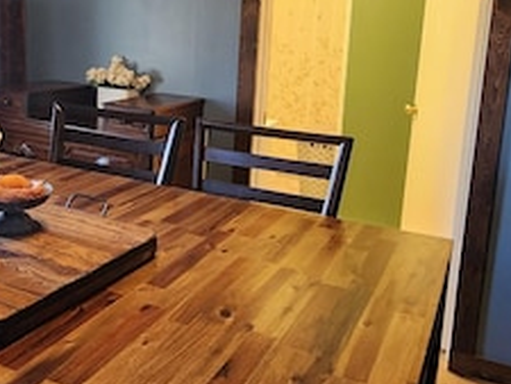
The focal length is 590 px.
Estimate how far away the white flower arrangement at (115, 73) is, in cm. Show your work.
Edge pixels: (86, 70), (154, 80)
Actual size: about 34.6 cm
Size in pixels = sqrt((154 - 86)^2 + (80 - 70)^2) = 69 px
Distance = focal length * actual size / size in pixels = 590 * 34.6 / 69 = 295.9 cm
